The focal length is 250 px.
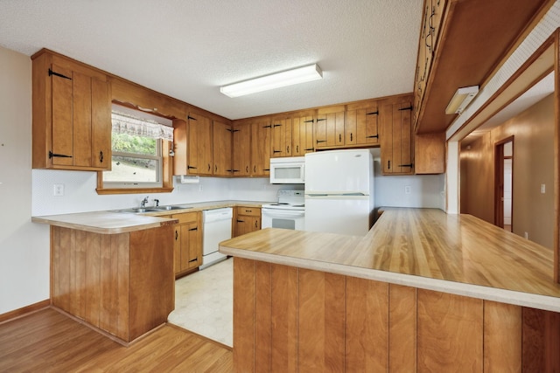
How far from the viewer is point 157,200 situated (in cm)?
326

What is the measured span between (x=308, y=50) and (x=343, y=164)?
57.1 inches

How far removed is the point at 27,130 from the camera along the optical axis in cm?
222

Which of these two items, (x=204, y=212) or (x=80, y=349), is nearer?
(x=80, y=349)

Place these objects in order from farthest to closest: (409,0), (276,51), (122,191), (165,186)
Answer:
(165,186), (122,191), (276,51), (409,0)

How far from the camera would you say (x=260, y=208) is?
12.7 ft

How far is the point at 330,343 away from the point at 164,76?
9.08 feet

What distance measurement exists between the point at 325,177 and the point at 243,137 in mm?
1791

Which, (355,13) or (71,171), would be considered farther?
(71,171)

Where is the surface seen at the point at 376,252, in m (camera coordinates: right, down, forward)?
(0.44, 0.30, 1.12)

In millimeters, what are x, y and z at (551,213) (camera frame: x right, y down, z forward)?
(3400, 339, 3096)

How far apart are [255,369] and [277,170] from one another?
291 centimetres

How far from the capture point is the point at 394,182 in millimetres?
3482

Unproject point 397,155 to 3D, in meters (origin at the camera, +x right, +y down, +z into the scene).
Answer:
(1.52, -0.40, 3.19)

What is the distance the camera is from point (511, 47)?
992mm

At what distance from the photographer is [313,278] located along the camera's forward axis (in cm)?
111

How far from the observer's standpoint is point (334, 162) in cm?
314

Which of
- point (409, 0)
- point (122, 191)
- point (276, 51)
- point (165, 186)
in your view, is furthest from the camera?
point (165, 186)

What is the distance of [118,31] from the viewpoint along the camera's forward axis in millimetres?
1819

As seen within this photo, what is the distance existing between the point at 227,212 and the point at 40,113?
7.67ft

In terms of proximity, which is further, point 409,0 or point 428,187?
point 428,187

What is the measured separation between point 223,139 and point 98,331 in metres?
3.01

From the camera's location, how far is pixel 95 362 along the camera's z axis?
161cm
